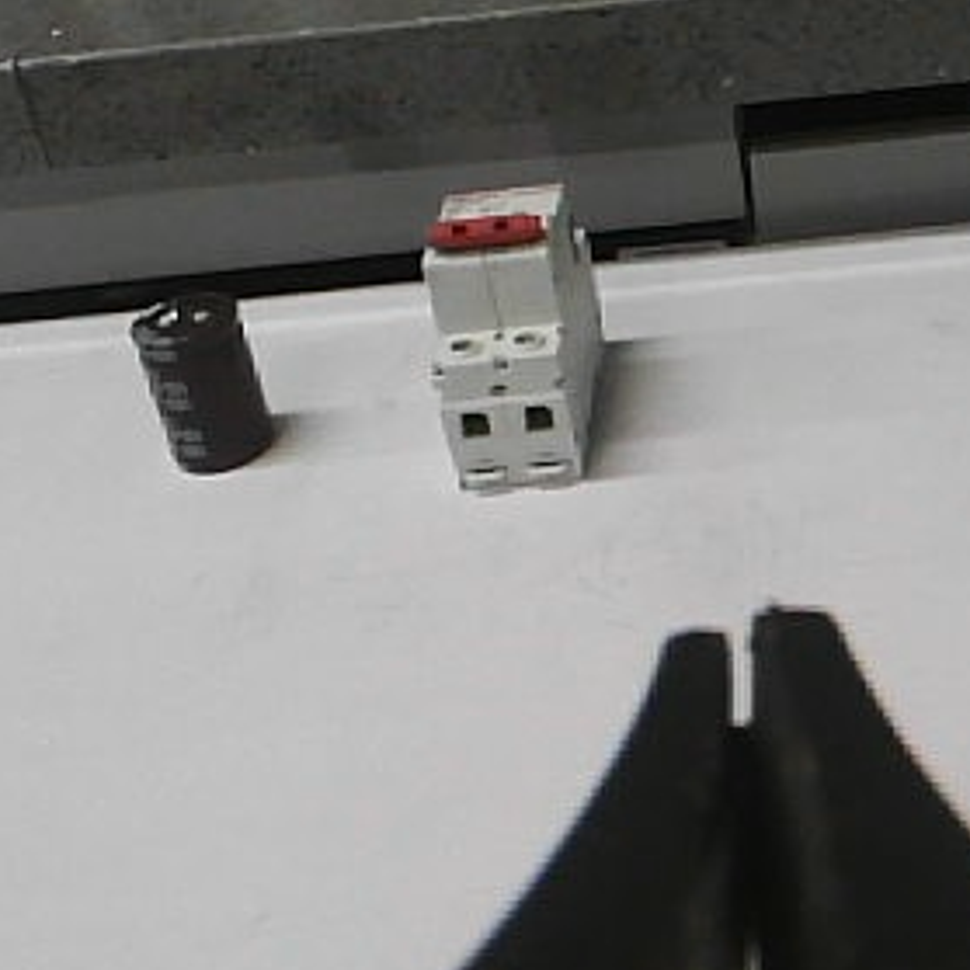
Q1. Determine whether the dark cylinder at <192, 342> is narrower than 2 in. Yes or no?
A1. Yes.

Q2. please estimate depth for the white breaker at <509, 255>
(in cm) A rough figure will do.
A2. It's roughly 46 cm from the lens.

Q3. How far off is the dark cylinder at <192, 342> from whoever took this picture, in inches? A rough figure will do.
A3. The depth is 19 in.

